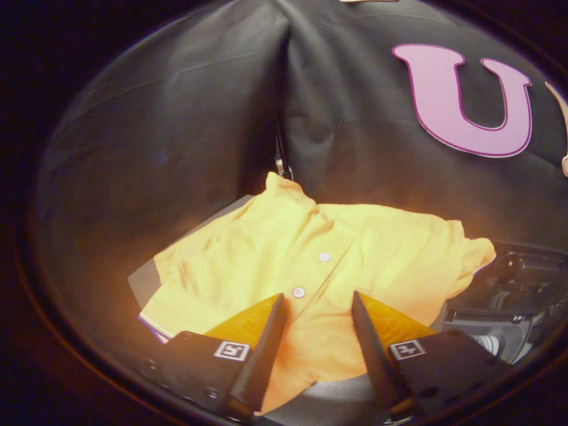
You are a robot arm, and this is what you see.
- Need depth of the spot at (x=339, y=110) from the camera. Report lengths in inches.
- roughly 15.5 inches
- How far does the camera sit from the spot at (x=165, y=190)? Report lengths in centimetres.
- roughly 32.4 centimetres
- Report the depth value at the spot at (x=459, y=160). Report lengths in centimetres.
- roughly 27.8 centimetres
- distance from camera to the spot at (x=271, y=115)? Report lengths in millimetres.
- roughly 410 millimetres
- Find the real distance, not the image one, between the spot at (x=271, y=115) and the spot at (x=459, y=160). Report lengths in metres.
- roughly 0.448 metres
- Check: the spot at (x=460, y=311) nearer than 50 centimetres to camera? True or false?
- true
